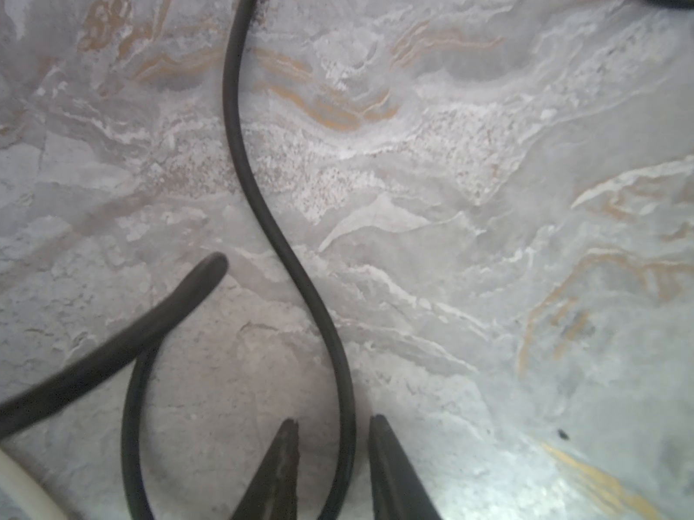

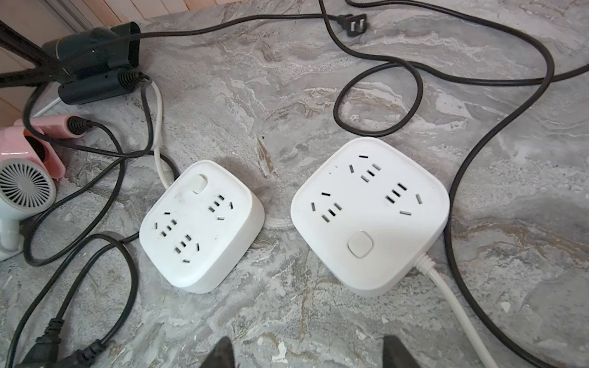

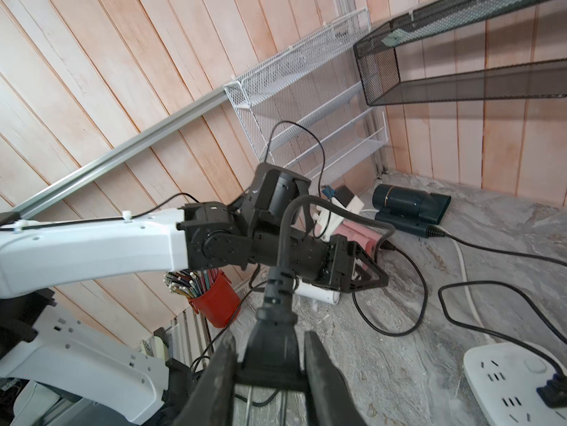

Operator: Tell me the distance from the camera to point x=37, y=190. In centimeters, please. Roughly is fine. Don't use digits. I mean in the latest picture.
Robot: Forty-seven centimetres.
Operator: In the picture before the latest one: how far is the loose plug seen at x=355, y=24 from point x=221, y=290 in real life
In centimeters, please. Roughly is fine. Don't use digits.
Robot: Thirty-two centimetres.
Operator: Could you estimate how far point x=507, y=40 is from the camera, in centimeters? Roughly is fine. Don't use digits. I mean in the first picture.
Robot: Ten centimetres.
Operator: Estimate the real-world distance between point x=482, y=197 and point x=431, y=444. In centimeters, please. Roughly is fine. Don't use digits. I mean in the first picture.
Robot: Eight centimetres.
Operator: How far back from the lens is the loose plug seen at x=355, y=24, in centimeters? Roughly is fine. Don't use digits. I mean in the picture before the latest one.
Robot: Thirty-five centimetres.
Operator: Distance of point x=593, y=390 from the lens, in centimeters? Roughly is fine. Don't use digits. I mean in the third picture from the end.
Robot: Ten centimetres.
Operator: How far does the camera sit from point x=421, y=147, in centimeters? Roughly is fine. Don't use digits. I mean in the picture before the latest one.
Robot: Twenty-five centimetres.
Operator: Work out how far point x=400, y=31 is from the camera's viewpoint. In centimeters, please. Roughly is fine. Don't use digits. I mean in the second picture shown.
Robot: Thirty-three centimetres.
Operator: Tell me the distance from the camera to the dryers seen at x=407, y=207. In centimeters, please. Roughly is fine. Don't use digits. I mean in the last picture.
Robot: Fifty-eight centimetres.
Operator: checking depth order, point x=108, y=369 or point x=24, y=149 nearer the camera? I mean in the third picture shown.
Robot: Point x=108, y=369.
